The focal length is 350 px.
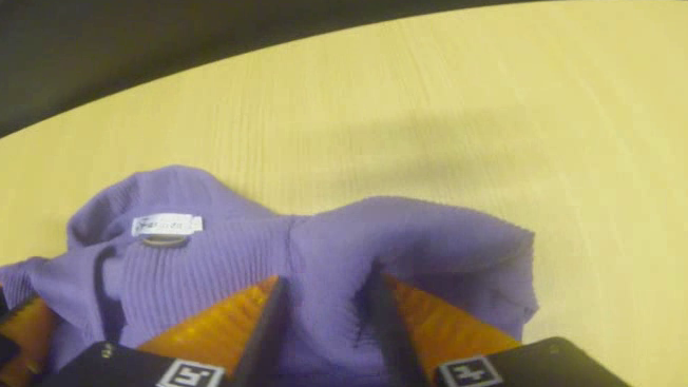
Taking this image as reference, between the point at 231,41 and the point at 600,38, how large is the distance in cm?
36.6

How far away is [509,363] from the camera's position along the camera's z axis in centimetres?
7.3

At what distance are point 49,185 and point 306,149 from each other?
1.052 ft

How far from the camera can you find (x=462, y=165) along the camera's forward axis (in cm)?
21.2

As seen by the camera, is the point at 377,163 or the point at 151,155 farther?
the point at 151,155

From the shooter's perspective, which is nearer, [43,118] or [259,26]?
[259,26]

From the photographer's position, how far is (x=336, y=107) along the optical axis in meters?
0.250

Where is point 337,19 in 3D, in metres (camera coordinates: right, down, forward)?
(-0.005, -0.174, 0.262)

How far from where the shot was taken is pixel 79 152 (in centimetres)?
29.3

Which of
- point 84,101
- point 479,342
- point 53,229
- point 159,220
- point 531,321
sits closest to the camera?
point 479,342

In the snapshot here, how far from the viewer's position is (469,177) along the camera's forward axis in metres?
0.208

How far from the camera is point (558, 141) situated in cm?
20.3

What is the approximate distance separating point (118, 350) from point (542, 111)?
0.282 m

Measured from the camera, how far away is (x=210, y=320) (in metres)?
0.109

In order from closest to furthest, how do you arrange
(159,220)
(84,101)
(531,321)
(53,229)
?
1. (531,321)
2. (159,220)
3. (53,229)
4. (84,101)

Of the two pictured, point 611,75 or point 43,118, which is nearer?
point 611,75

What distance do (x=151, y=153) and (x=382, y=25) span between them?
10.06 inches

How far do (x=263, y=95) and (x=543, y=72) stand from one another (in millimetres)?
241

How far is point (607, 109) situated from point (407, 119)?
169 millimetres

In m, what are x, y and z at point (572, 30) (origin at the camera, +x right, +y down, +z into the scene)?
(0.228, -0.166, 0.236)

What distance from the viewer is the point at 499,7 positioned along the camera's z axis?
26.4cm

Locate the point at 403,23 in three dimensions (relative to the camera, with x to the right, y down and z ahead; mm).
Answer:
(58, -178, 276)

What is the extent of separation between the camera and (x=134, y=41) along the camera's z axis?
24.6 cm
